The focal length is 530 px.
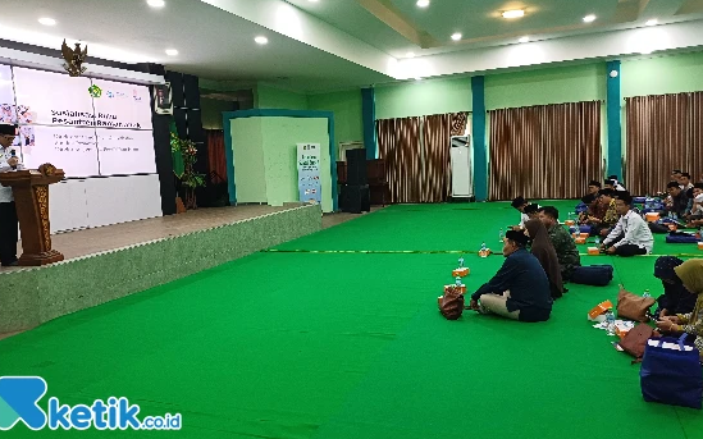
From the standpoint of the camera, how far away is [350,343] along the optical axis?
3970 millimetres

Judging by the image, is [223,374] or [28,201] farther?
[28,201]

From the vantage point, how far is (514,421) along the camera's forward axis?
2696 millimetres

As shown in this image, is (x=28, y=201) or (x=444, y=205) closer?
(x=28, y=201)

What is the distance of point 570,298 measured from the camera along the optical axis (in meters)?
4.85

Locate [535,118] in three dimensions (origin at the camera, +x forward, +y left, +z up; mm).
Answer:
(13703, -4761, 2612)

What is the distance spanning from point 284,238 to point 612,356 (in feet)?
22.1

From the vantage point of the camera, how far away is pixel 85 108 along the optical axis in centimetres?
867

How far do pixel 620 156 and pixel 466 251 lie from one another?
7.80 m

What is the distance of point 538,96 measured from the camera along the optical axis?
13.6 metres

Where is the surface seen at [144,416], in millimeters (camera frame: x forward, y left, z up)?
(2987, 1183, -1125)

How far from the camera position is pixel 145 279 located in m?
6.28

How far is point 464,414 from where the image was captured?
2800 mm

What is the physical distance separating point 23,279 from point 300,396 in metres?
3.29

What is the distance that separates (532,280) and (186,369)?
266 centimetres

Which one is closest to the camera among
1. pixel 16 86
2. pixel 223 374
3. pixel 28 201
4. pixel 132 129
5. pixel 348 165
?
pixel 223 374

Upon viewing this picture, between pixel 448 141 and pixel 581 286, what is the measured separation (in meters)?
9.64

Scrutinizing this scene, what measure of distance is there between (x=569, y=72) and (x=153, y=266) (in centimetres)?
1130

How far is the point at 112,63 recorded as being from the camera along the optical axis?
946 centimetres

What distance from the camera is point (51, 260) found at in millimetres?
5135

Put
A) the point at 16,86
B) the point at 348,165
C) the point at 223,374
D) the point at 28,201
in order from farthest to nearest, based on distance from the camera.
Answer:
the point at 348,165 > the point at 16,86 > the point at 28,201 > the point at 223,374

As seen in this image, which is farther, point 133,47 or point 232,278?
point 133,47

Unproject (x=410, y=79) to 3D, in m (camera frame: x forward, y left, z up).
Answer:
(14.29, -1.59, 3.77)
